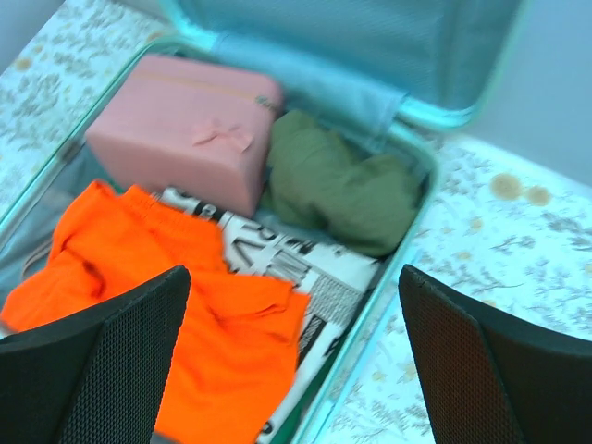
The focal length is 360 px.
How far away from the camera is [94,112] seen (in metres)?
0.45

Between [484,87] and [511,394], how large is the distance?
0.32 meters

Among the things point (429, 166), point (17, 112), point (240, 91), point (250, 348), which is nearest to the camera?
point (250, 348)

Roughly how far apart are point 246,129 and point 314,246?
0.474ft

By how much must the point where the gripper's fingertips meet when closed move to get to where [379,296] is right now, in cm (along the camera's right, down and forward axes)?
(8.0, 4.7, 19.4)

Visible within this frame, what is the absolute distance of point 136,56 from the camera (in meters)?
0.46

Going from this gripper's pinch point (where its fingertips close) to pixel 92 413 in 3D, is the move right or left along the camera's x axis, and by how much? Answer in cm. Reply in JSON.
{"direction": "left", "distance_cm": 4.4}

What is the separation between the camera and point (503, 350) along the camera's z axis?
73mm

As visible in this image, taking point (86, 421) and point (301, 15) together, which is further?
point (301, 15)

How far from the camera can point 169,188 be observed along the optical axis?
42.3 cm

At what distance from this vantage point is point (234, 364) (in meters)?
0.35

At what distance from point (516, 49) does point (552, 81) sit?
0.174ft

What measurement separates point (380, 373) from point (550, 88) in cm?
36.9

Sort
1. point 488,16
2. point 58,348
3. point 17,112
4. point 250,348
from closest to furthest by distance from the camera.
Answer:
point 58,348
point 488,16
point 250,348
point 17,112

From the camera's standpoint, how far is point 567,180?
0.47 meters

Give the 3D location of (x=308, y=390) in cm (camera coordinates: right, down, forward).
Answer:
(1.2, 15.6, 34.3)

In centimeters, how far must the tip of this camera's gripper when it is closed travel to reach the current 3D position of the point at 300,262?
21.9

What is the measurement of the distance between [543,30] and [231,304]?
39.3 cm

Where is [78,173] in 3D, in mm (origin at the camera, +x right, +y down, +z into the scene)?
(-285, -69, 470)

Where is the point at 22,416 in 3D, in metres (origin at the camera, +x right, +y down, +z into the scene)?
(-0.047, 0.033, 0.062)

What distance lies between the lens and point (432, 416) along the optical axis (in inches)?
4.40

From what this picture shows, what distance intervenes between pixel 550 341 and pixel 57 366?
0.317 ft

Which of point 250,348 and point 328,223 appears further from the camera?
point 328,223

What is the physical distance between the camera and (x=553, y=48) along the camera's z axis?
0.35 m

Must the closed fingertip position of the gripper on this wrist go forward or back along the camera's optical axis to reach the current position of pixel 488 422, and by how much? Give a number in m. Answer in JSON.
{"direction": "back", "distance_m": 0.071}

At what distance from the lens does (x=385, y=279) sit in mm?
346
